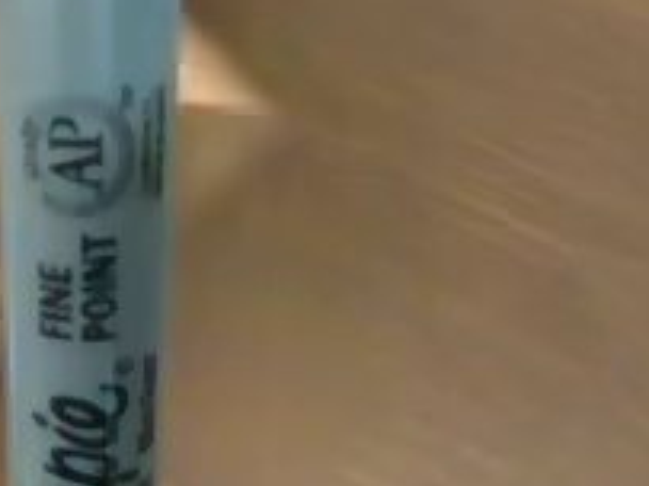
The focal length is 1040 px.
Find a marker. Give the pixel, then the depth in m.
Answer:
(91, 187), 0.065 m

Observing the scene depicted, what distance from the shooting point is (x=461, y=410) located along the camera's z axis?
1.304 feet

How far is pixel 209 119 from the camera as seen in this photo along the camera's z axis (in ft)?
1.308

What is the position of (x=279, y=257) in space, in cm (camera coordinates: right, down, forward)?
(-1.8, 0.5, 39.5)

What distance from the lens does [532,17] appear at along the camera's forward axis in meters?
0.427

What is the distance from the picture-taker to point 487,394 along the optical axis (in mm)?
400

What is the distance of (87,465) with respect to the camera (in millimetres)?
71

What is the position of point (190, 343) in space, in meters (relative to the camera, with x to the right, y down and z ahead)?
(-0.050, 0.037, 0.384)

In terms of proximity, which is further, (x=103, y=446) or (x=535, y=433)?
(x=535, y=433)

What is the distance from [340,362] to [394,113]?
3.83 inches

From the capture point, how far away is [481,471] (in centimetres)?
39.5

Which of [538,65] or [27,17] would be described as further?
[538,65]

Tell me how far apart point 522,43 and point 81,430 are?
37.6 centimetres

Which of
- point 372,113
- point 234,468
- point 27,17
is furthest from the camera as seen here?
point 372,113

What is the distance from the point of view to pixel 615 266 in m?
0.416

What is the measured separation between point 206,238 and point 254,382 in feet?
0.185

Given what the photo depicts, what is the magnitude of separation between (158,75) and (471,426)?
0.347m

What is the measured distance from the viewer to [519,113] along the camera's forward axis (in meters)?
0.420
